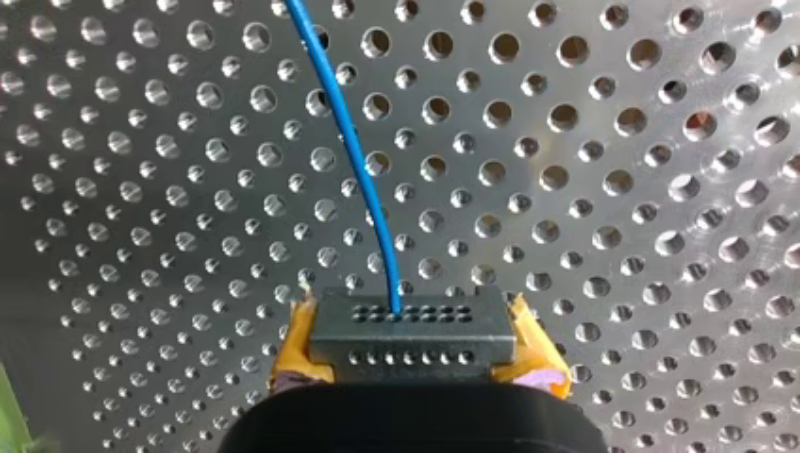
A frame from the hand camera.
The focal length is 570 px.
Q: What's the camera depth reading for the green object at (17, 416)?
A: 31.1 centimetres
